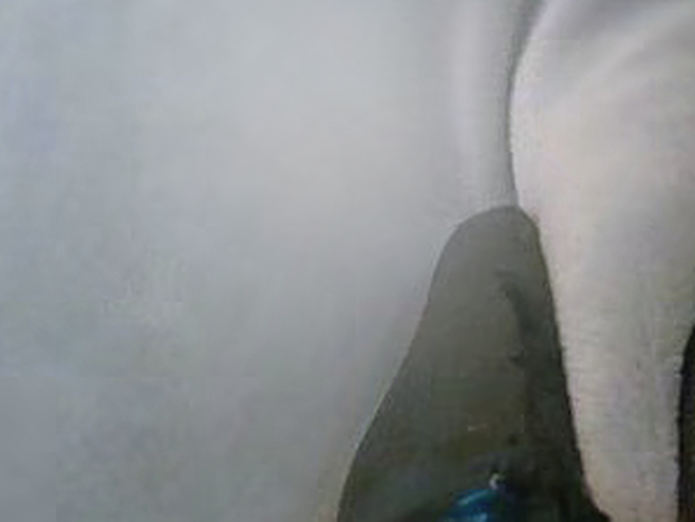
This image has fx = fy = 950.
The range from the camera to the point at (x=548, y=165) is 8.7 cm.
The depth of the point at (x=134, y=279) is 10.3 cm.
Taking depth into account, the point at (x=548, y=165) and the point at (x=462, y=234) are 1.1 cm apart.
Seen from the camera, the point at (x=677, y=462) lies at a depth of 6.3 cm.
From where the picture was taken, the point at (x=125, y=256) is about 10.4 cm away.
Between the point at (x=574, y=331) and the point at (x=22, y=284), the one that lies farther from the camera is the point at (x=22, y=284).
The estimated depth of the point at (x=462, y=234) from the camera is 8.4 cm.
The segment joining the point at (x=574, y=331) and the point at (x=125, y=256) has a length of 5.3 cm.
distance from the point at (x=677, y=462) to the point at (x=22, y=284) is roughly 7.0 cm
